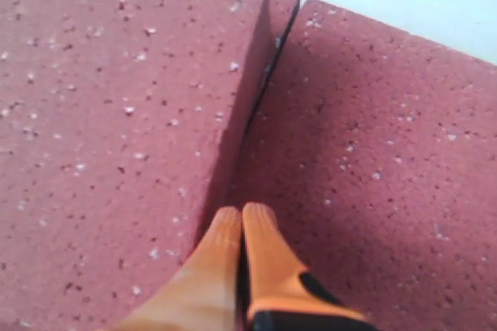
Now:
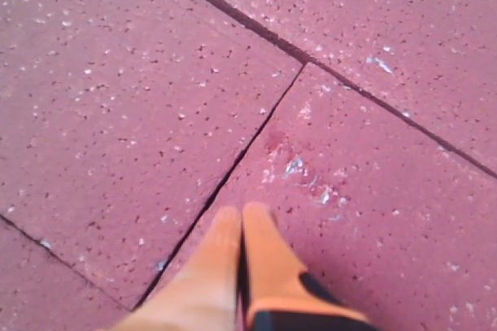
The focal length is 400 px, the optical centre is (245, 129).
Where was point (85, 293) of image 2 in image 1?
out of view
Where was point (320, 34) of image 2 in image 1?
out of view
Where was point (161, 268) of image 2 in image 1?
out of view
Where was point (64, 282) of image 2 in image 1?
out of view
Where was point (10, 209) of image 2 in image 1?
out of view
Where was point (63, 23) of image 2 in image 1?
out of view
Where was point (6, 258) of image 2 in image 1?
out of view
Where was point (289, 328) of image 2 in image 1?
on the gripper
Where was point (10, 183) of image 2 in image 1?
out of view
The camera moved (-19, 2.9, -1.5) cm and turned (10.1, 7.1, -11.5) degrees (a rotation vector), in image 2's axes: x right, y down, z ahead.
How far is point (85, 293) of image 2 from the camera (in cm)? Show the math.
Same point in image 1: out of view, so can't triangulate
Depth ≈ 14.4 cm
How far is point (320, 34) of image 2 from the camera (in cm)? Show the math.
Same point in image 1: out of view, so can't triangulate
Depth ≈ 18.0 cm
